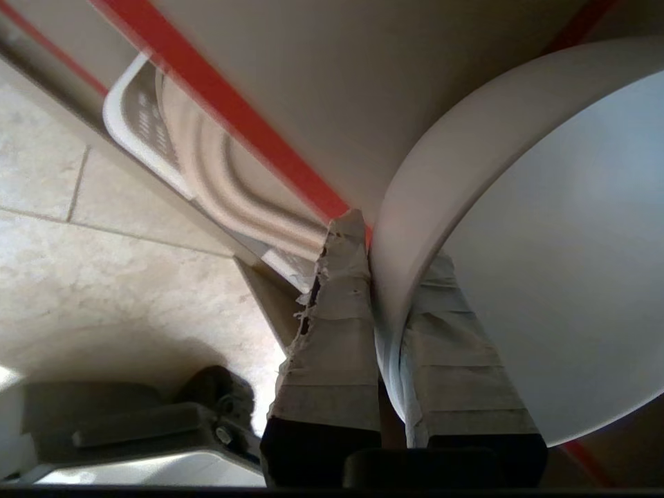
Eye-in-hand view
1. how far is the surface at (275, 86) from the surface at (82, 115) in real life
40.1 cm
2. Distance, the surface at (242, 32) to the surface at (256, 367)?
74.2 cm
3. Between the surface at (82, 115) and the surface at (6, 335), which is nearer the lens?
the surface at (82, 115)
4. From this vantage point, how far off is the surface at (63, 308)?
61.8 cm
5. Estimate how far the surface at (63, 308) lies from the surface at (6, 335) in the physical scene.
7.7 cm
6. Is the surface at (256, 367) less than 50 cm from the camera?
no
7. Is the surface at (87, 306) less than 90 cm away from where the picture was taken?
yes
